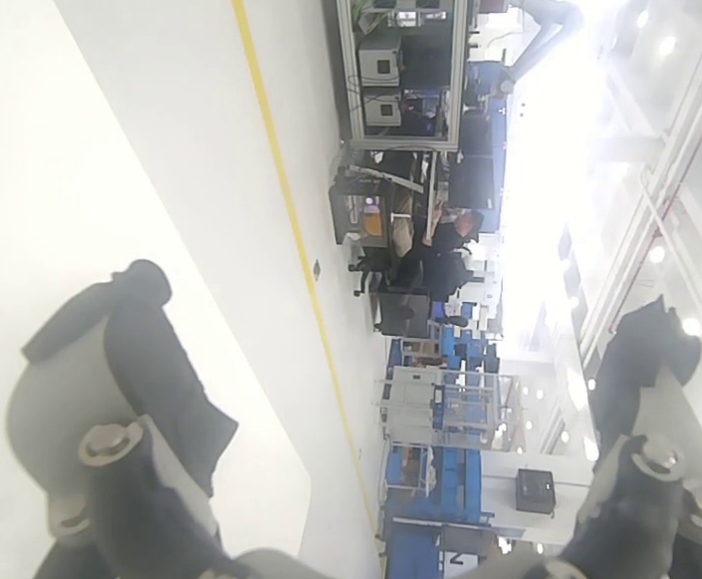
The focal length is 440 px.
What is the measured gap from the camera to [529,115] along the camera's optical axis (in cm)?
571.8

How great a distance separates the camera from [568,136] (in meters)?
5.814

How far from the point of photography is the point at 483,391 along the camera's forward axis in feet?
18.956

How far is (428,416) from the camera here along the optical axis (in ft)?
18.504

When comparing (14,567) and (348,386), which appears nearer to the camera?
(14,567)

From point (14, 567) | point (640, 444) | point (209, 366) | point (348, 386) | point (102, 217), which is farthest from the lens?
point (348, 386)

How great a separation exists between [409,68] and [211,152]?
5.886 feet

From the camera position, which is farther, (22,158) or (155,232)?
(155,232)

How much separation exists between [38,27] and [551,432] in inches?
274.50

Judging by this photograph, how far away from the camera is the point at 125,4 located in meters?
1.303

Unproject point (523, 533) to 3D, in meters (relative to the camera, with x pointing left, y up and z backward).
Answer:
(-2.122, -2.963, -5.091)

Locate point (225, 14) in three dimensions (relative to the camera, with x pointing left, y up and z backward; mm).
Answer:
(446, 1021, -1751)

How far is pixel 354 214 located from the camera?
3.432m

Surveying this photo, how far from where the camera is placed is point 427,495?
5553 mm

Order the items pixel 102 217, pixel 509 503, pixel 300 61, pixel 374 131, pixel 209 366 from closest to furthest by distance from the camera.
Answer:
1. pixel 102 217
2. pixel 209 366
3. pixel 300 61
4. pixel 374 131
5. pixel 509 503

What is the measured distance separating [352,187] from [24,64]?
303.0cm

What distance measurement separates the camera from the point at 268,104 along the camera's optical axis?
2.144 metres

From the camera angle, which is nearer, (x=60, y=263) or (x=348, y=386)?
(x=60, y=263)

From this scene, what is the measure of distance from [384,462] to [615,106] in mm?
5883

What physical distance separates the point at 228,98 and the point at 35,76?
62.86 inches

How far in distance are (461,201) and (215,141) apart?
227.4 cm

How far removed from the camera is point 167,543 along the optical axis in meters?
0.074

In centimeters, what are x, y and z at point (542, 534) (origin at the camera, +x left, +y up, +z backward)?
(-231.5, -293.2, -498.8)
